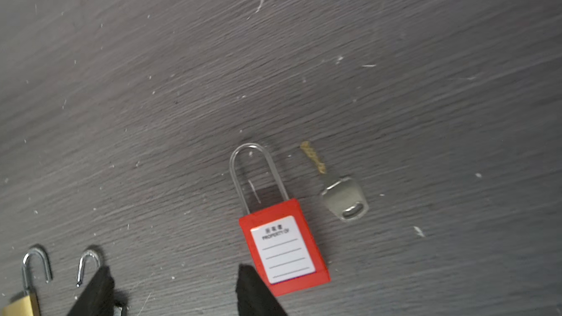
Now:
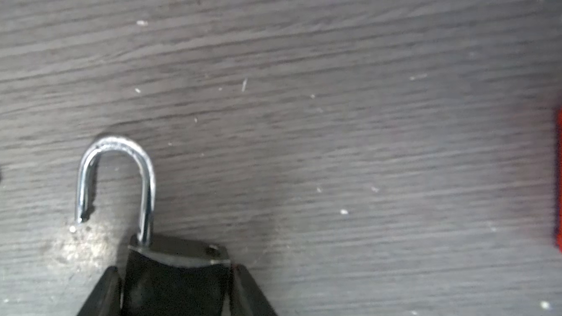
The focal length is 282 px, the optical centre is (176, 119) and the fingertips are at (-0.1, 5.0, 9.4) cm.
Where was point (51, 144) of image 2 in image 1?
[69, 260]
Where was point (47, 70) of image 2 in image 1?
[68, 231]
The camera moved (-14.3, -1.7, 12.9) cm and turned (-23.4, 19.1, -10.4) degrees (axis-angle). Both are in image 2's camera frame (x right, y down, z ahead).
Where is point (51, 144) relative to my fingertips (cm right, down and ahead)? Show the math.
In image 1: (69, 260)
Lens distortion: small
With the camera's turn undone = (69, 260) rotated by (23.4, -19.1, 10.4) degrees = (-57, 117)
Shift in x = -57 - 51 = -108 px
Pixels from centre = -57 - 176 = -233 px
Depth = (focal length * move right - pixels from centre * move ahead) / shift = (282 * (-14.3) - (-233) * 12.9) / (-108) = (-4032.6 - (-3005.7)) / (-108) = -1026.9 / (-108) = 9.5 cm
Right of the camera = (x - centre x) * depth / focal length = (51 - 176) * 9.5 / 282 = -4.2 cm
Down from the camera = (y - centre y) * depth / focal length = (144 - 119) * 9.5 / 282 = 0.8 cm
Offset = (right, down, depth) - fingertips = (-4.2, 0.8, 9.5) - (-0.1, 5.0, 9.4) = (-4.1, -4.2, 0.1) cm
Would closing now pinch that exact spot? no
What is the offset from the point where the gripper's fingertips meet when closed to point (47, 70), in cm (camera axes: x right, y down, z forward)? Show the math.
In image 1: (68, 231)
Lens distortion: small
With the camera's turn undone = (68, 231) rotated by (23.4, -19.1, 10.4) degrees = (-60, 87)
Shift in x = -60 - 47 = -107 px
Pixels from centre = -60 - 176 = -236 px
Depth = (focal length * move right - pixels from centre * move ahead) / shift = (282 * (-14.3) - (-236) * 12.9) / (-107) = (-4032.6 - (-3044.4)) / (-107) = -988.2 / (-107) = 9.2 cm
Right of the camera = (x - centre x) * depth / focal length = (47 - 176) * 9.2 / 282 = -4.2 cm
Down from the camera = (y - centre y) * depth / focal length = (70 - 119) * 9.2 / 282 = -1.6 cm
Offset = (right, down, depth) - fingertips = (-4.2, -1.6, 9.2) - (-0.1, 5.0, 9.4) = (-4.1, -6.6, -0.2) cm
Would closing now pinch that exact spot? no
